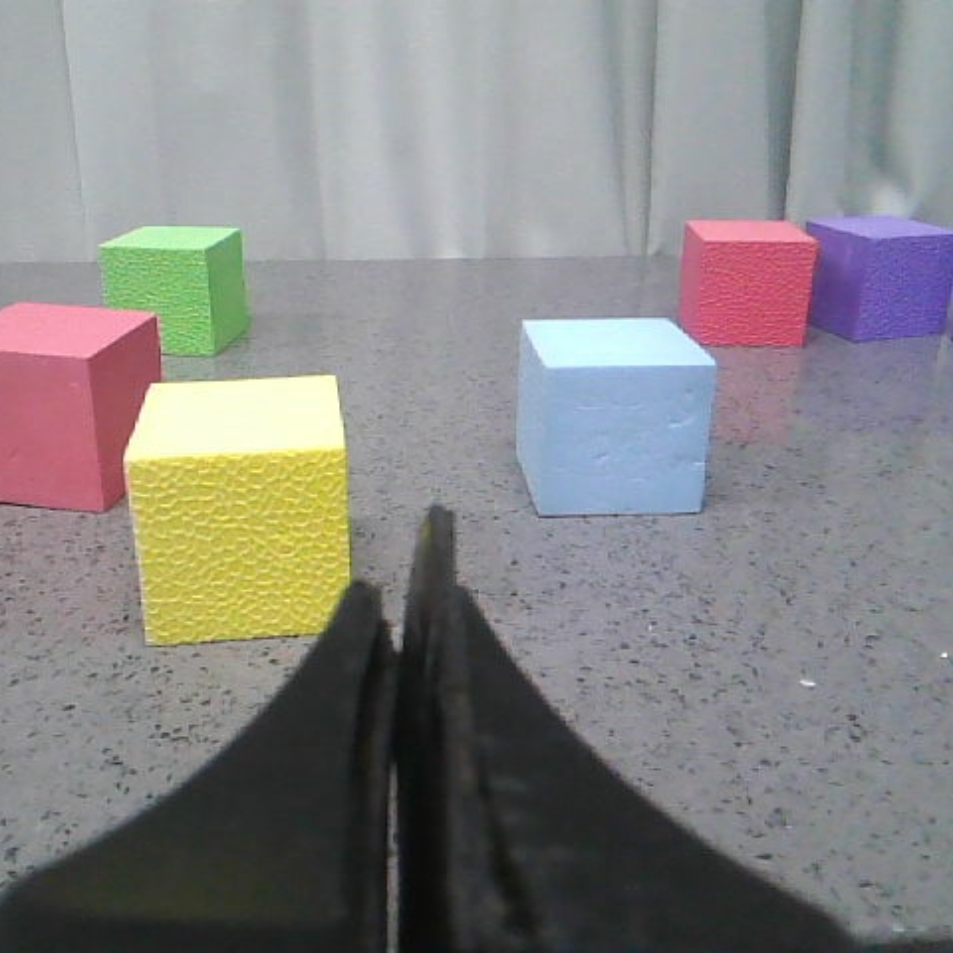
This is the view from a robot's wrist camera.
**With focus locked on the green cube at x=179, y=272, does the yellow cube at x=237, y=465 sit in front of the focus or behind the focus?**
in front of the focus

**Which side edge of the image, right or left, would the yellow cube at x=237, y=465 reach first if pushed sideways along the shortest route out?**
left

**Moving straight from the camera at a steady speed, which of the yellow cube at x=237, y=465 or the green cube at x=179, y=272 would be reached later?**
the green cube

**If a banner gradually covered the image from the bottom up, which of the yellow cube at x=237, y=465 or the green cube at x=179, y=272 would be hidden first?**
the yellow cube

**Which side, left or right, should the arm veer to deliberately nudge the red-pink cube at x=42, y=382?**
left

